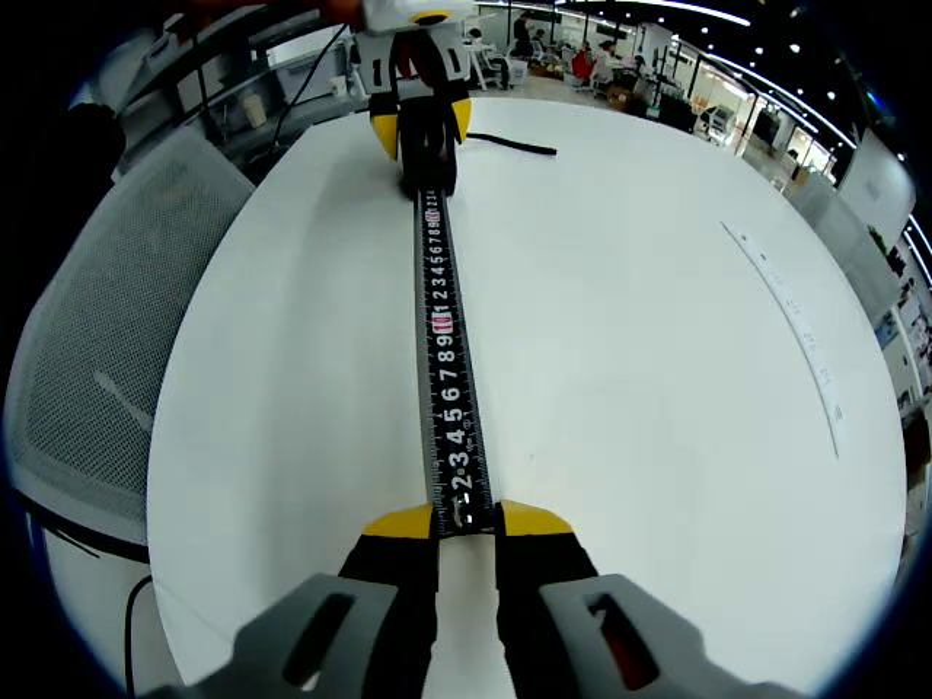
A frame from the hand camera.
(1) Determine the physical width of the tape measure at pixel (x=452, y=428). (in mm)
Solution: 27 millimeters, roughly.
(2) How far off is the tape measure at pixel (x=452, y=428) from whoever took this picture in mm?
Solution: 132 millimeters.
